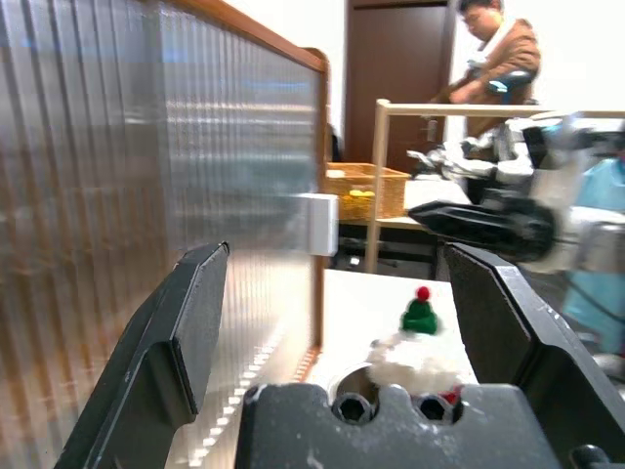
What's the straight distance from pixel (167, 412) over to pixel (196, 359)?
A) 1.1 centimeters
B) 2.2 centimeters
A
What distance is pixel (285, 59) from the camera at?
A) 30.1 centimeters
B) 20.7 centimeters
A
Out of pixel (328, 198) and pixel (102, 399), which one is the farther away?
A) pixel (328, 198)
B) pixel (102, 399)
A
